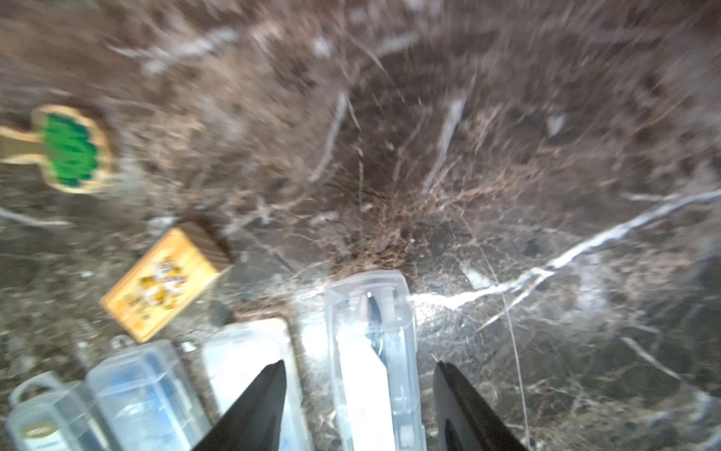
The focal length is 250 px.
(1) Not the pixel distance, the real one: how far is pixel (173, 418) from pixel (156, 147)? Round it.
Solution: 14 cm.
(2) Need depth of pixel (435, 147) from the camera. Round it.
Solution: 12 cm.
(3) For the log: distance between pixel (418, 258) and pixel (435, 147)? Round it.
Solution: 5 cm.
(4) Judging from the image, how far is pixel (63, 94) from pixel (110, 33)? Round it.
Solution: 4 cm.
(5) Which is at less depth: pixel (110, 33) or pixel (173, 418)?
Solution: Pixel (110, 33).
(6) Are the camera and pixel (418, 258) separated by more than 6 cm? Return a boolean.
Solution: True
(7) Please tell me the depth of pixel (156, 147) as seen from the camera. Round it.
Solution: 13 cm.
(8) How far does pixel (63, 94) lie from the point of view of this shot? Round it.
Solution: 12 cm.
